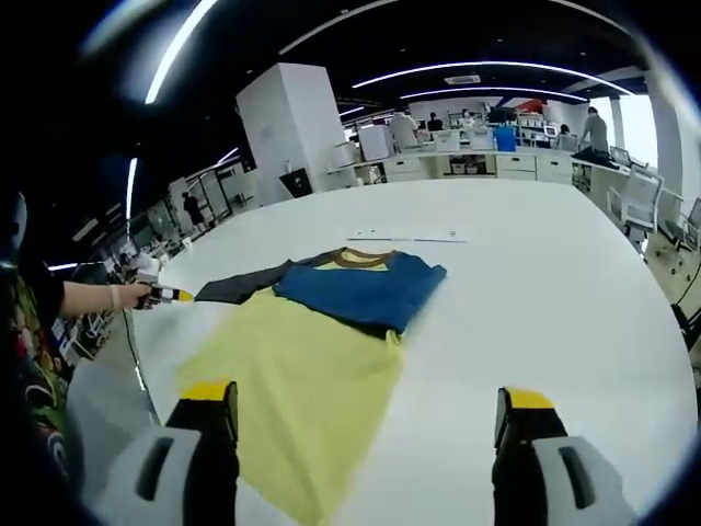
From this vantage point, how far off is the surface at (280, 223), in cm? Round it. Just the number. 93
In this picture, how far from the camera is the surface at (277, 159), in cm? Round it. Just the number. 262
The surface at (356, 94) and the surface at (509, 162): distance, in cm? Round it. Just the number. 467
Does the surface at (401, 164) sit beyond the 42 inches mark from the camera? Yes
